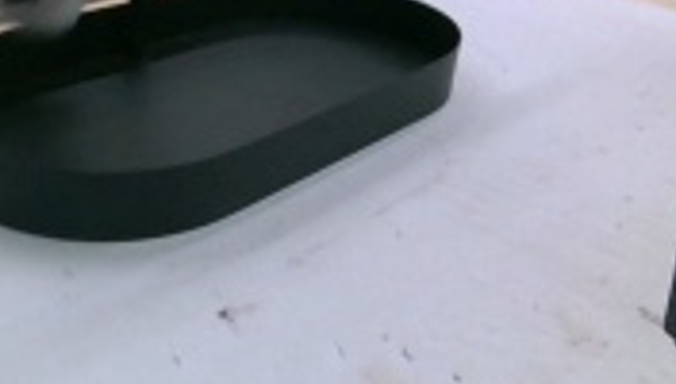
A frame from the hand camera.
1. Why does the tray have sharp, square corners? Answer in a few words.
It doesn't; its ends are rounded.
2. What is the distance between the camera and the tray located at <197, 113> in cm? Leave out the unit.
41.8
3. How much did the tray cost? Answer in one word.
Unknown
4. If you measured from the camera, would the spot at <493, 243> or the spot at <74, 343> be closer?
spot at <74, 343>
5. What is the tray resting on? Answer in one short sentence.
The tray is resting on a white surface with small dark marks.
